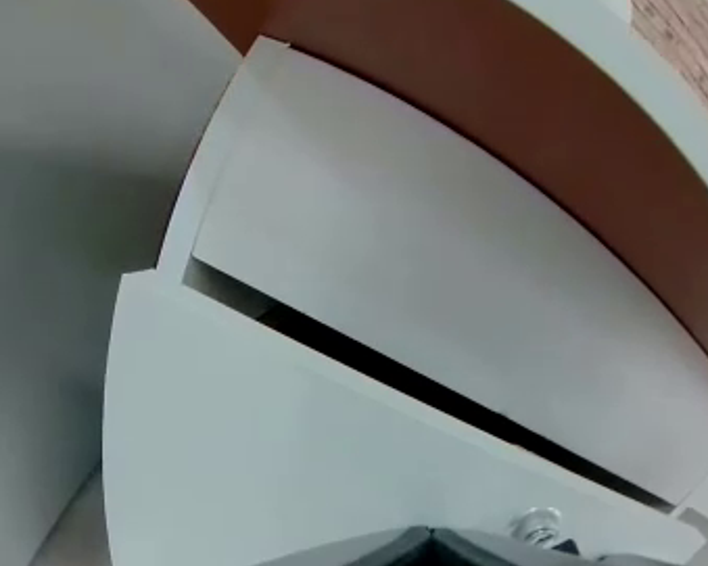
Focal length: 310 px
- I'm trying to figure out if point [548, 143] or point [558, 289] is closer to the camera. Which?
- Point [548, 143].
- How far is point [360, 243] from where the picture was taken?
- 11.0 cm.
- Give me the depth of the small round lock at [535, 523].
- 8.4 cm.
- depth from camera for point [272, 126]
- 10.8 cm.
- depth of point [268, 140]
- 10.9 cm.
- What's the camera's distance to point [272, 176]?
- 11.0 cm.
